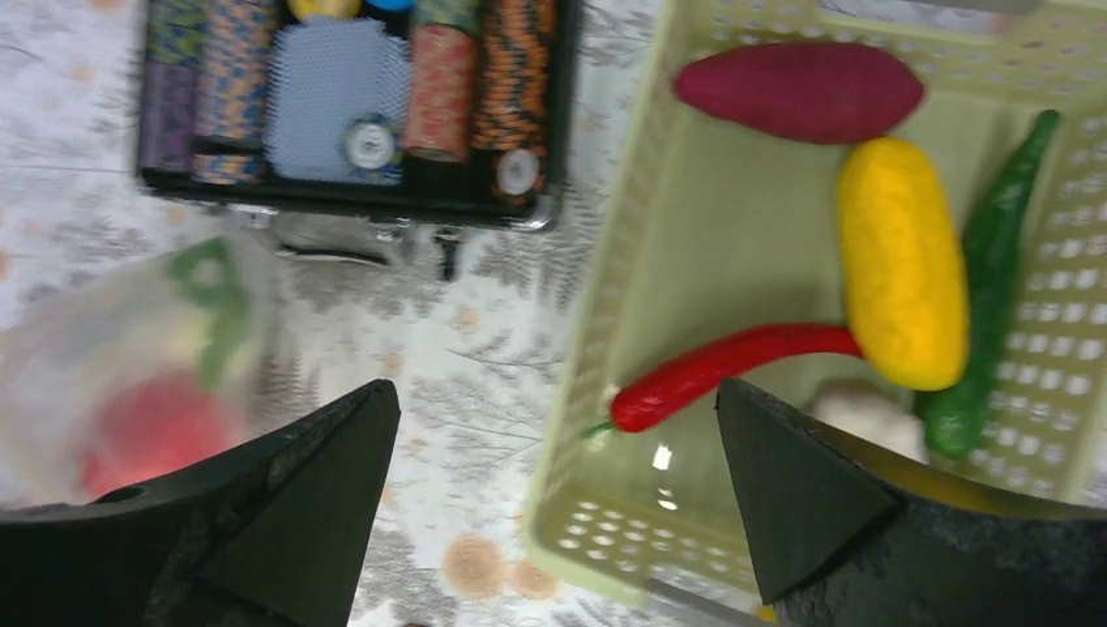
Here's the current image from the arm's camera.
From the camera's view, which side of the green pepper at pixel column 954, row 410 should you push, left or right, to slide it away from the red chili at pixel column 689, row 375?
left

If a strip of tape covers one side edge of the picture far enough to hide the red chili at pixel column 689, row 375 but not the green pepper at pixel column 954, row 410, which edge is it on: right or left?
left

